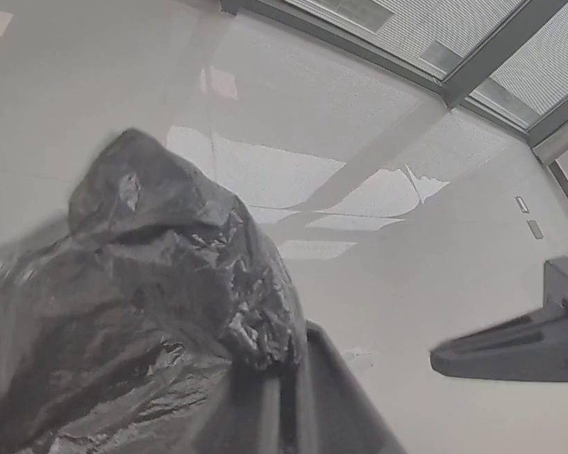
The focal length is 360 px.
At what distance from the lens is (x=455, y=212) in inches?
51.19

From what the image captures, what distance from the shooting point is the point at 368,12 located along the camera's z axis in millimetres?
1297

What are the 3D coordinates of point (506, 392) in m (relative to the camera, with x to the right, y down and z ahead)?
(0.683, 0.552, 0.998)

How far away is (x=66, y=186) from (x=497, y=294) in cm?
137.7

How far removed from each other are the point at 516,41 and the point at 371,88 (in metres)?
0.970

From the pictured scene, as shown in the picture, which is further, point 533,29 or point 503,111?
point 503,111

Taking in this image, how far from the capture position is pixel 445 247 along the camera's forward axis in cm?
115.4

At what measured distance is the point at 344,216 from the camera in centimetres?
95.6

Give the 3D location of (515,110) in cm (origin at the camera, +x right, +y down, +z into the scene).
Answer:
(172.5, -77.7, 223.3)

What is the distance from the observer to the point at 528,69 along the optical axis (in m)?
1.834

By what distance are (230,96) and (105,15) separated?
1.374 feet

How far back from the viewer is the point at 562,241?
1945 millimetres

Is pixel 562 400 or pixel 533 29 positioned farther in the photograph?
pixel 533 29

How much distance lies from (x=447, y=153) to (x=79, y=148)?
1465 mm

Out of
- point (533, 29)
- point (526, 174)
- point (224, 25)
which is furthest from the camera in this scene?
point (526, 174)

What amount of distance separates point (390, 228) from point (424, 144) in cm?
59.1

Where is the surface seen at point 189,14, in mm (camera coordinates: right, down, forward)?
(-307, -663, 969)

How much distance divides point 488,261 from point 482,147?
0.872 metres

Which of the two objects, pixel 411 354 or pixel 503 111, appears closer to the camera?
pixel 411 354

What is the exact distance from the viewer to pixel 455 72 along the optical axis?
5.715ft

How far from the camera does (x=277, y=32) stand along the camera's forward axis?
3.905ft

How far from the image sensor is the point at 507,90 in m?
1.998

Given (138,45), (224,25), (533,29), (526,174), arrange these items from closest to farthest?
(138,45), (224,25), (533,29), (526,174)
